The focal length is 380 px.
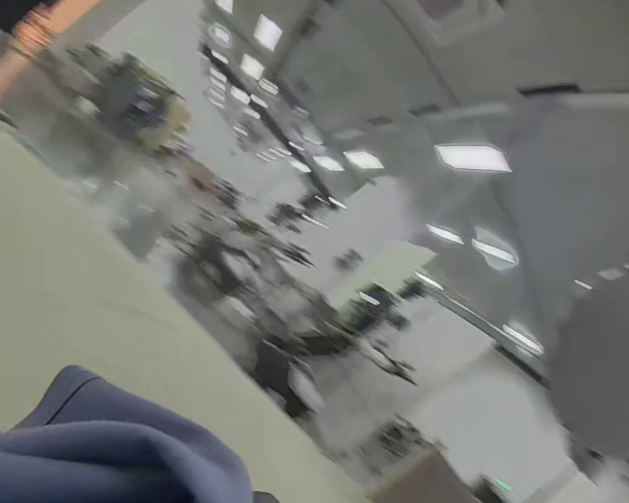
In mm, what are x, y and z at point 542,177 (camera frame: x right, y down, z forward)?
(4048, -1467, 5993)

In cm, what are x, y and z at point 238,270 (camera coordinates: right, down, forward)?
(-82.7, 20.6, 406.1)

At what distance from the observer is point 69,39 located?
515.5 centimetres

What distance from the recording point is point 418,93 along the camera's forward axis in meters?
7.242

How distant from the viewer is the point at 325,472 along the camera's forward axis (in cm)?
101.9

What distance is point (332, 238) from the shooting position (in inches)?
257.61

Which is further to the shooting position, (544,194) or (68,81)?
(544,194)

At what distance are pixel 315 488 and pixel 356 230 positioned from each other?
5926mm

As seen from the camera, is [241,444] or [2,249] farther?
[241,444]

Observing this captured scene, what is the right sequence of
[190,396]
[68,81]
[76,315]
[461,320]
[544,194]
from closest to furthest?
1. [76,315]
2. [190,396]
3. [461,320]
4. [68,81]
5. [544,194]

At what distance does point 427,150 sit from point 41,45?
23.613ft

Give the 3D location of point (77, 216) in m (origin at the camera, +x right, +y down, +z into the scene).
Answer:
(-0.508, -0.098, 0.713)

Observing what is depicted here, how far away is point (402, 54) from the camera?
22.146 ft

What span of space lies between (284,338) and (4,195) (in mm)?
2513

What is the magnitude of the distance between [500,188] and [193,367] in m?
8.091

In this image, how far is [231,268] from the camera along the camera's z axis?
398.6cm

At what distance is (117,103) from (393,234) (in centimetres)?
531.4

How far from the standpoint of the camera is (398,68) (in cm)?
713.3

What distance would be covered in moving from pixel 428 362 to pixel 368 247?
11.821 feet

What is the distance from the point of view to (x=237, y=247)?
4147 millimetres

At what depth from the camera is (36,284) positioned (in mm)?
405

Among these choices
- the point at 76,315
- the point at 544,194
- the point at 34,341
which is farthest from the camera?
the point at 544,194

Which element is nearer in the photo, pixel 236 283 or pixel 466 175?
pixel 236 283
